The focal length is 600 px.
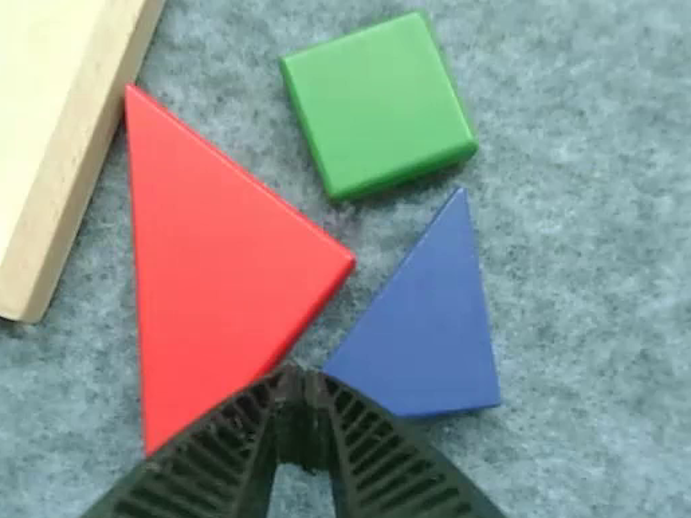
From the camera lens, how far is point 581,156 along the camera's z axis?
13.9 cm

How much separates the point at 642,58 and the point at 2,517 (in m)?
0.178

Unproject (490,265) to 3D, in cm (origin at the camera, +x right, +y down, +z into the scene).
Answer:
(3.3, 0.1, 13.6)

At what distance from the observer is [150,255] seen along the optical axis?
13.1 centimetres

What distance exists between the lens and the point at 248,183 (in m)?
0.133

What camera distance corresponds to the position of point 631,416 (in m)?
0.129

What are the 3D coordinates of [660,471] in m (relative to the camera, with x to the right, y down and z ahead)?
(0.066, 0.045, 0.127)

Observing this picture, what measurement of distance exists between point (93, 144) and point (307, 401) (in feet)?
0.252

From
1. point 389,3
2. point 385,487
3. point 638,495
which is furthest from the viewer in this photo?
point 389,3

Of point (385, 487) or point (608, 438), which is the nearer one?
point (385, 487)

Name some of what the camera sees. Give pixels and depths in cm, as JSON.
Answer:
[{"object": "green square", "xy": [376, 104], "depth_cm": 13.3}, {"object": "dark blue triangle", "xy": [426, 316], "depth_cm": 12.5}, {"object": "red triangle", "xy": [211, 270], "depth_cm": 12.9}]

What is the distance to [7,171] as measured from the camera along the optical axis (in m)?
0.144

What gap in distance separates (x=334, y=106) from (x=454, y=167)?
3.1cm

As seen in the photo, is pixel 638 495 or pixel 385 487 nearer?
pixel 385 487

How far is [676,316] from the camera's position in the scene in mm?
132

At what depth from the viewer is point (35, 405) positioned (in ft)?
0.448

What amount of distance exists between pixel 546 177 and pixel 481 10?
1.72 inches

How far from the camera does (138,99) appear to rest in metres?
0.138
